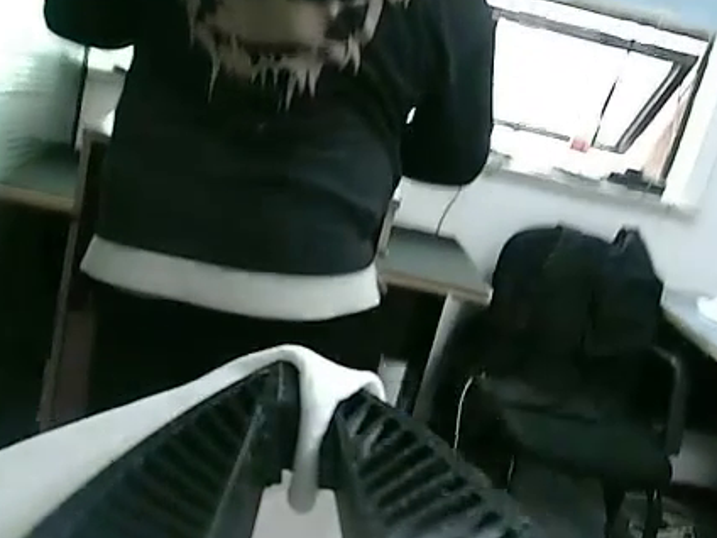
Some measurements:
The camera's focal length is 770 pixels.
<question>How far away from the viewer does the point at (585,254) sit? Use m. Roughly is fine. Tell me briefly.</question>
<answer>Seen from the camera, the point at (585,254) lies at a depth of 2.05m.</answer>
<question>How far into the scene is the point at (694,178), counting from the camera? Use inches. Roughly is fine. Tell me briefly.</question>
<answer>The distance from the camera to the point at (694,178) is 86in.</answer>
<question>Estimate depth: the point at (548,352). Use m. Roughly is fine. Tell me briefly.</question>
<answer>In this image, the depth of the point at (548,352) is roughly 2.01m.</answer>
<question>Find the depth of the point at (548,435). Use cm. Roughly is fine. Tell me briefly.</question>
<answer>The distance from the camera to the point at (548,435) is 175cm.</answer>
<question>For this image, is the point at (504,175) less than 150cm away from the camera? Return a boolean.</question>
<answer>false</answer>
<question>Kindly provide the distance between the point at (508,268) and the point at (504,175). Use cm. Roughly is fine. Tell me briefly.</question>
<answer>A string stretched from the point at (508,268) to the point at (504,175) would measure 29cm.</answer>
